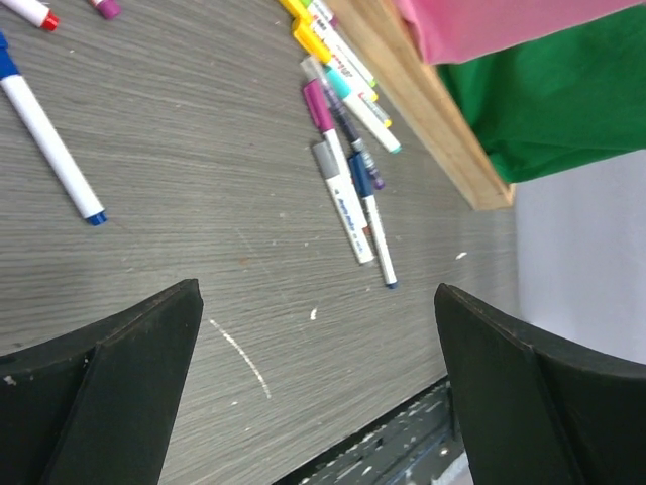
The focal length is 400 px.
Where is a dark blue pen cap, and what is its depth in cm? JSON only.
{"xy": [357, 167], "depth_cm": 36.2}
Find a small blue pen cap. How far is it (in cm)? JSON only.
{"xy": [339, 86], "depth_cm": 34.5}
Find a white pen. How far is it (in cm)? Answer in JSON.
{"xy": [335, 182], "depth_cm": 33.6}
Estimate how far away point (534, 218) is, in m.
0.785
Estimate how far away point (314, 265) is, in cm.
32.6
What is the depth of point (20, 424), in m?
0.061
